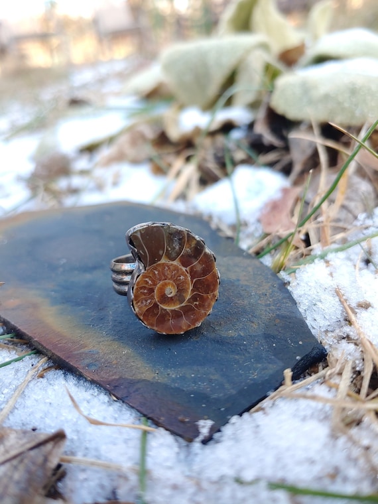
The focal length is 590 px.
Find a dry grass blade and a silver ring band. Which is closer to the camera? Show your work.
Dry grass blade: at (107, 423), depth ~ 12.1 cm
Silver ring band: at (122, 272), depth ~ 14.2 cm
Depths: 12.1 < 14.2
Closer to the camera: dry grass blade
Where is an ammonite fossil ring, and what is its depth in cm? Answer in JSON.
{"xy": [167, 276], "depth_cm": 13.7}
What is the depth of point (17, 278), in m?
0.167
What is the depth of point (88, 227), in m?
0.196
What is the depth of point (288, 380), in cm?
12.5
